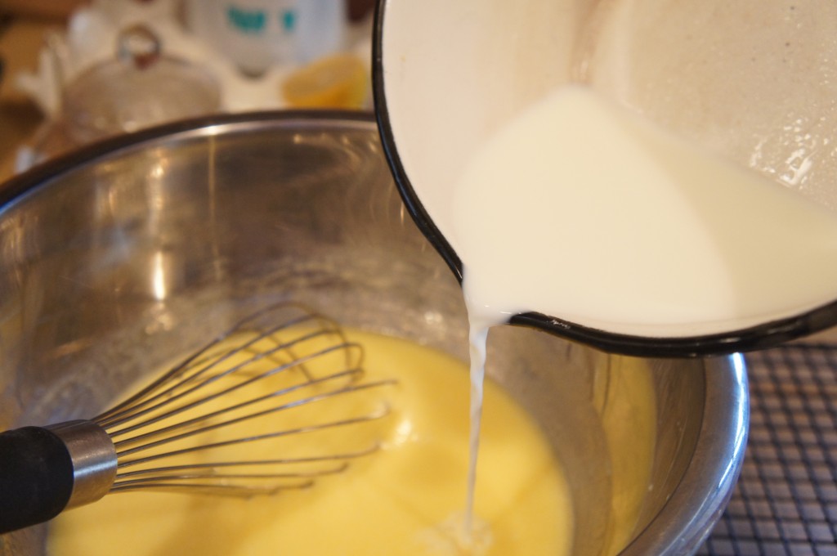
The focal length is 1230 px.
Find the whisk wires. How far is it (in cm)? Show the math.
Position in the image: (252, 411)
Edge pixels: (116, 451), (392, 381)
Span in pixels = √((392 - 116)² + (451 - 381)²) = 285 px
Real span ≈ 14.0 cm
Depth = focal length × real span / span in pixels = 1230 × 14.0 / 285 = 60.4 cm
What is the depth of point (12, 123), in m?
0.806
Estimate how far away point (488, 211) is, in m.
0.511
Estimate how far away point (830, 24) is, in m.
0.482
